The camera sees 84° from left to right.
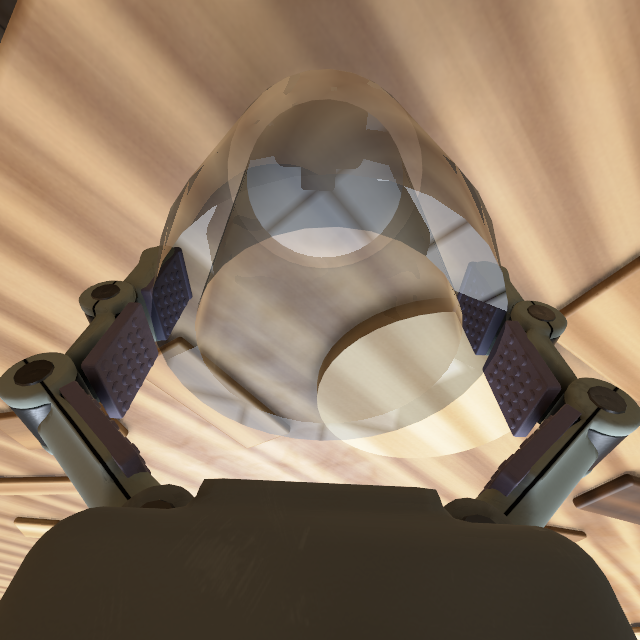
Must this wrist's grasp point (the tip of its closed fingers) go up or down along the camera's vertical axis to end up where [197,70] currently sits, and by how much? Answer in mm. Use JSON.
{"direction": "up", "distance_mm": 87}

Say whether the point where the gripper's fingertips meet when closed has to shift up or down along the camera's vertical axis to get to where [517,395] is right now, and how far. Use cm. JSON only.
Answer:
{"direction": "down", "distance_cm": 3.7}

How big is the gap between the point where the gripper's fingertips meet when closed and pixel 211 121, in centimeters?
9.1

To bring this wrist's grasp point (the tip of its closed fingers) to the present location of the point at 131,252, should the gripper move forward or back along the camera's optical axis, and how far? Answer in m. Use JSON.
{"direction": "forward", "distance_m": 0.064}

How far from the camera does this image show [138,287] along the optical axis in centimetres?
11.0

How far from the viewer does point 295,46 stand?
14.2cm

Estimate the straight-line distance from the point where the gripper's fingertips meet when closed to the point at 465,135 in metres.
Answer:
0.097

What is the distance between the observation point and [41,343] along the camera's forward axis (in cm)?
24.9

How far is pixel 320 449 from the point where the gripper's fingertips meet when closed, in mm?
244

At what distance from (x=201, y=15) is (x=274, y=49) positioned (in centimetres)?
2.9

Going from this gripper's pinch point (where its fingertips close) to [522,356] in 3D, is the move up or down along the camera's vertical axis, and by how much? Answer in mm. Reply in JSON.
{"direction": "down", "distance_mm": 26}

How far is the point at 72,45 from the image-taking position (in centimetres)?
14.2

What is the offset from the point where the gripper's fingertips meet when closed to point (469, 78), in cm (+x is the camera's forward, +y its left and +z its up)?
(1.0, -6.1, 8.5)

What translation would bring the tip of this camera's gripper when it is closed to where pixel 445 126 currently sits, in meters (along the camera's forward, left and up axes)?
(0.022, -0.055, 0.071)

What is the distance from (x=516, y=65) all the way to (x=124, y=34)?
0.518ft

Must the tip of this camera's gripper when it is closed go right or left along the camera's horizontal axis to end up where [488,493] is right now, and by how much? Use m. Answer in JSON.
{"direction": "right", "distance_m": 0.033}

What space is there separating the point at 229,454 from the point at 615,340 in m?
0.325

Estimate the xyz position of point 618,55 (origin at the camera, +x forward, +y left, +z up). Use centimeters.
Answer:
(14.4, -12.1, 10.7)

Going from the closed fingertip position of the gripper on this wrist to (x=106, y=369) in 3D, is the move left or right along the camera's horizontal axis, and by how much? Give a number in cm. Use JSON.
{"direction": "left", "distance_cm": 5.5}

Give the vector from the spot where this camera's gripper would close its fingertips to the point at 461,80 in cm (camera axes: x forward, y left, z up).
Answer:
(1.0, -5.8, 8.4)
